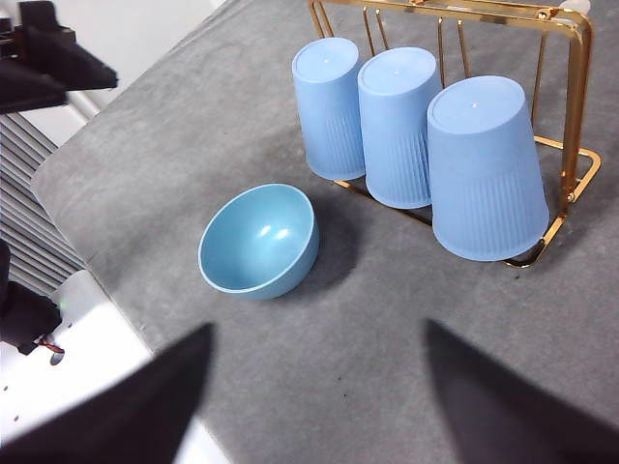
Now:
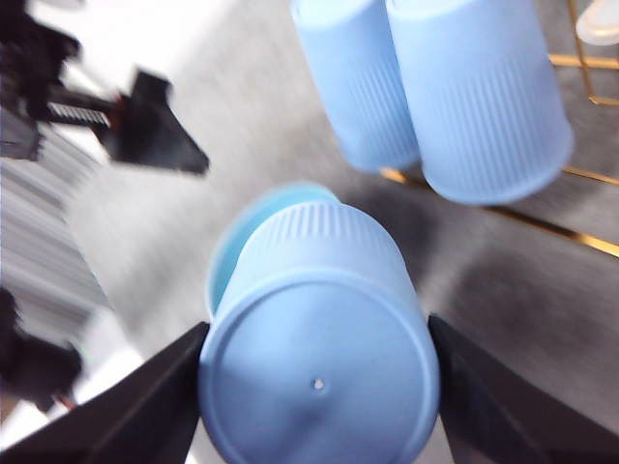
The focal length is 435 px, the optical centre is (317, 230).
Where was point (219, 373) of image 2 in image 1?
moved
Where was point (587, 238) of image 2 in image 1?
hidden
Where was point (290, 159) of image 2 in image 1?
[261, 162]
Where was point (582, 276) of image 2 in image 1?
[456, 263]
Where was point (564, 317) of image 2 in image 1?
[442, 286]
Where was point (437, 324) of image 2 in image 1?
on the gripper
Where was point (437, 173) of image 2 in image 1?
[376, 187]
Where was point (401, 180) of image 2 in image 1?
[348, 189]
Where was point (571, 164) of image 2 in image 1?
hidden
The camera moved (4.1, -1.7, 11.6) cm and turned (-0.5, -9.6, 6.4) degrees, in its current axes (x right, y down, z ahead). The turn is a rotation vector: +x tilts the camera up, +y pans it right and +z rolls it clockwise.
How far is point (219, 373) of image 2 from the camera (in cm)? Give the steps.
In image 1: it moved, so can't triangulate
Estimated depth: about 9.8 cm
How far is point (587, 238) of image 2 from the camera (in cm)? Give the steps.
In image 1: hidden, so can't triangulate
Estimated depth: about 24.6 cm
